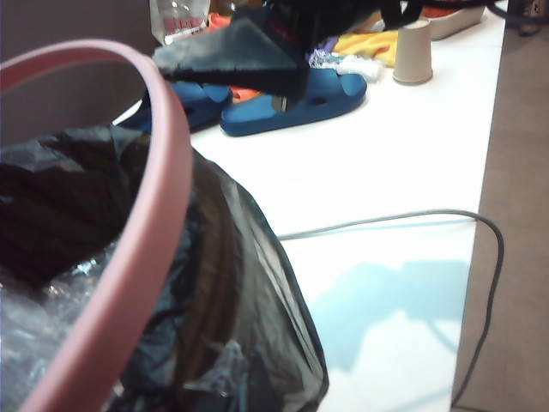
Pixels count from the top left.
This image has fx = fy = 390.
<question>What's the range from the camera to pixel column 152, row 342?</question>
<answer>About 92 millimeters.</answer>
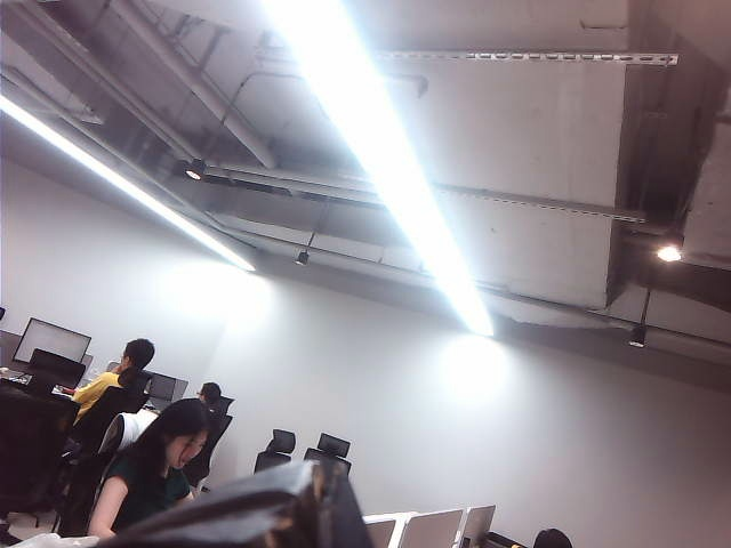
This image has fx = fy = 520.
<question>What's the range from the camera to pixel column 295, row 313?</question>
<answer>About 6096 millimeters.</answer>
